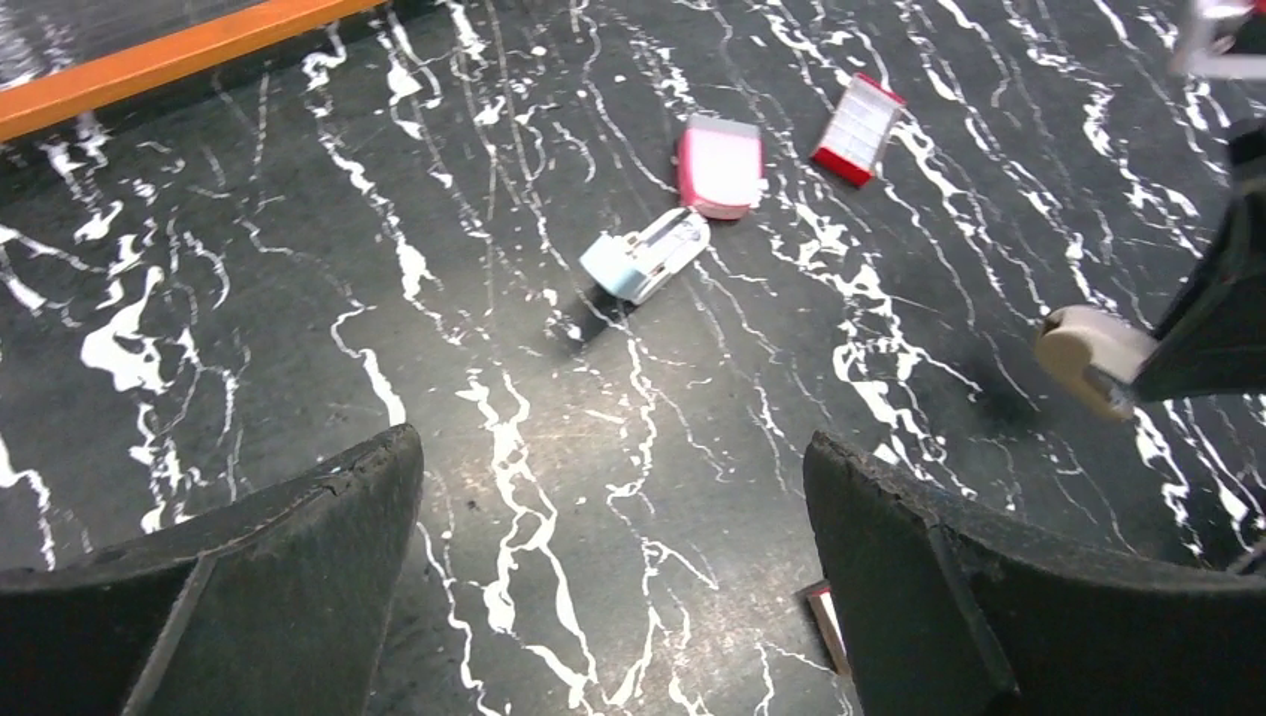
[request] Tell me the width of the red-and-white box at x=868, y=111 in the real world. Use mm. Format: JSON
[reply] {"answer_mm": 38}
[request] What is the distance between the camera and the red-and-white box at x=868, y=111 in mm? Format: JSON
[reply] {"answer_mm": 402}
